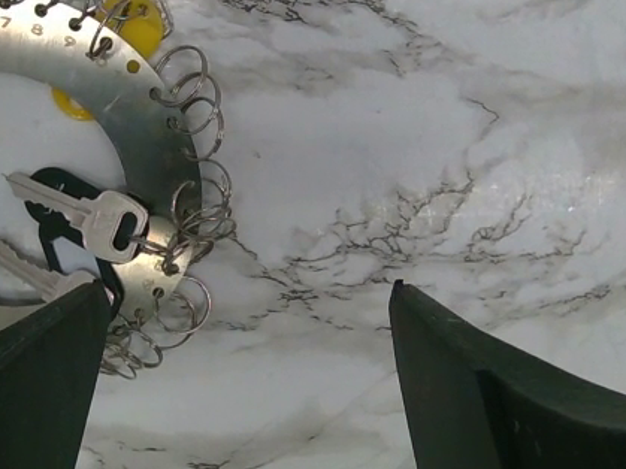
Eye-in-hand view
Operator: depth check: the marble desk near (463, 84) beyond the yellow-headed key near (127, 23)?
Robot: Yep.
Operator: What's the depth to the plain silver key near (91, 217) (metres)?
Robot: 0.21 metres.
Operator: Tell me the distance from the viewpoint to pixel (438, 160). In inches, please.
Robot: 9 inches.
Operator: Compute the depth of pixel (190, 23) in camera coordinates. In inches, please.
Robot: 8 inches.
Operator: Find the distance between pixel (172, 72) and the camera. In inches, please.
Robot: 8 inches.
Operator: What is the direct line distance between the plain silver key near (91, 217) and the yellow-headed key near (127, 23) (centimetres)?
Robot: 7 centimetres.
